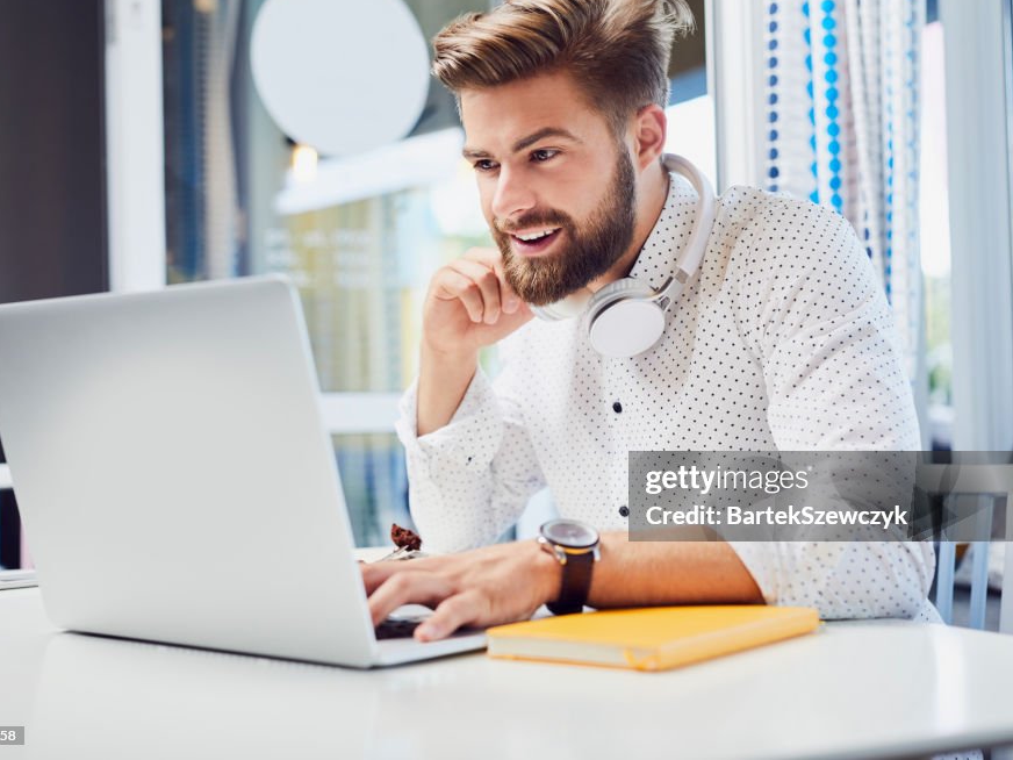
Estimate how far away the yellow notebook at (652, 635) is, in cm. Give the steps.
Edges: (486, 645), (813, 632)
Actual size ≈ 23.5 cm
Size in pixels = √((813 - 486)² + (645 - 632)²) = 327 px
Focal length ≈ 1170 px
Distance from the camera = focal length · actual size / size in pixels = 1170 · 23.5 / 327 = 84.1 cm
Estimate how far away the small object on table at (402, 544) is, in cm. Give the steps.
Edges: (383, 557), (418, 556)
Actual size ≈ 3.7 cm
Size in pixels = √((418 - 383)² + (557 - 556)²) = 35 px
Distance from the camera = focal length · actual size / size in pixels = 1170 · 3.7 / 35 = 123.7 cm
